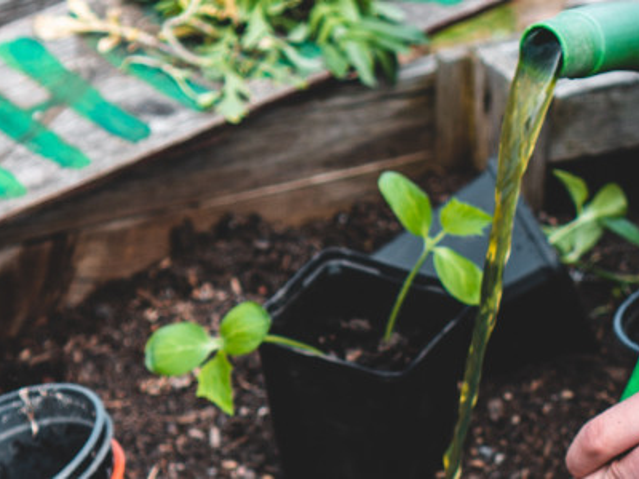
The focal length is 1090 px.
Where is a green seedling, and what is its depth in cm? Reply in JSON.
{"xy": [213, 350], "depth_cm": 53.6}
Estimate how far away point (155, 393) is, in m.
0.660
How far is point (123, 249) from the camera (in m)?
0.731
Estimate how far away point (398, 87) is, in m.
0.754
